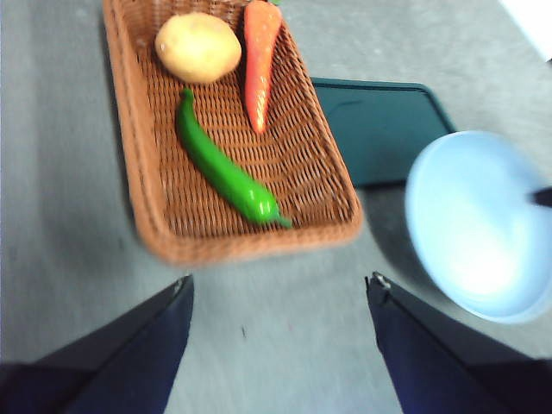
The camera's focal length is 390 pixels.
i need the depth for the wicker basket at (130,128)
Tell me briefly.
The camera is 312mm from the wicker basket at (130,128).
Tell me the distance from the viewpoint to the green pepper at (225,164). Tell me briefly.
It's roughly 353mm from the lens.
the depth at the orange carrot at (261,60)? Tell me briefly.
Roughly 409mm.
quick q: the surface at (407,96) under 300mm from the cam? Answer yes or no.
No
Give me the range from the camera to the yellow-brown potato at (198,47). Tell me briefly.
Roughly 369mm.
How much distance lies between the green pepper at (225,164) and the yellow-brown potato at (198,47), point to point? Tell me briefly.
Just about 116mm.
